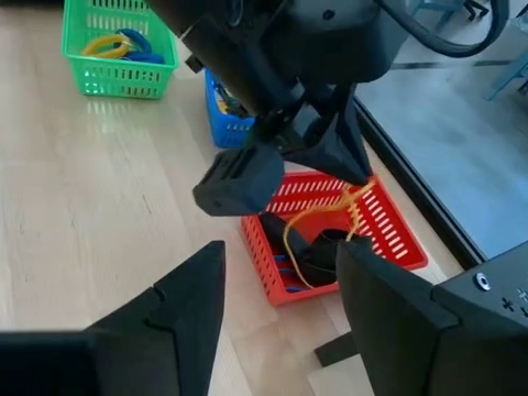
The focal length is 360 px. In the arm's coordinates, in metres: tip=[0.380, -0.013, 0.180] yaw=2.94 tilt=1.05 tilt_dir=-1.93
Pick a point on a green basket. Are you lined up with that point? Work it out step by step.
Green basket: at (113, 77)
Going straight down, the gripper lands at: (193, 384)
Error right in the image: about -0.121 m
Error up in the image: about 0.278 m
Image right, in the arm's axes = (cos(yaw), sin(yaw)) = (cos(2.94), sin(2.94)) = (-0.980, 0.200)
Image up, in the arm's axes = (-sin(yaw), cos(yaw)) = (-0.200, -0.980)
Move = error right * image right + error up * image up = -0.121 * (-0.980, 0.200) + 0.278 * (-0.200, -0.980) = (0.063, -0.297) m
Target = tip + move = (0.380, -0.013) + (0.063, -0.297) = (0.443, -0.310) m
Length of the move = sqrt(0.063^2 + (-0.297)^2) = 0.304 m
Lined up (within 0.02 m)? 0.304 >= 0.02, so no
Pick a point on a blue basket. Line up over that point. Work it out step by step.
Blue basket: at (230, 127)
Going straight down, the gripper lands at: (193, 384)
Error right in the image: about 0.007 m
Error up in the image: about 0.236 m
Image right, in the arm's axes = (cos(yaw), sin(yaw)) = (cos(2.94), sin(2.94)) = (-0.980, 0.200)
Image up, in the arm's axes = (-sin(yaw), cos(yaw)) = (-0.200, -0.980)
Move = error right * image right + error up * image up = 0.007 * (-0.980, 0.200) + 0.236 * (-0.200, -0.980) = (-0.054, -0.230) m
Target = tip + move = (0.380, -0.013) + (-0.054, -0.230) = (0.326, -0.243) m
Length of the move = sqrt((-0.054)^2 + (-0.230)^2) = 0.236 m
Lined up before the move (within 0.02 m)? 0.236 >= 0.02, so no
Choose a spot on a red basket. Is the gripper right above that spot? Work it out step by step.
Red basket: at (309, 188)
Going straight down, the gripper lands at: (193, 384)
Error right in the image: about 0.091 m
Error up in the image: about 0.174 m
Image right, in the arm's axes = (cos(yaw), sin(yaw)) = (cos(2.94), sin(2.94)) = (-0.980, 0.200)
Image up, in the arm's axes = (-sin(yaw), cos(yaw)) = (-0.200, -0.980)
Move = error right * image right + error up * image up = 0.091 * (-0.980, 0.200) + 0.174 * (-0.200, -0.980) = (-0.124, -0.152) m
Target = tip + move = (0.380, -0.013) + (-0.124, -0.152) = (0.256, -0.165) m
Length of the move = sqrt((-0.124)^2 + (-0.152)^2) = 0.196 m
Lined up (within 0.02 m)? 0.196 >= 0.02, so no
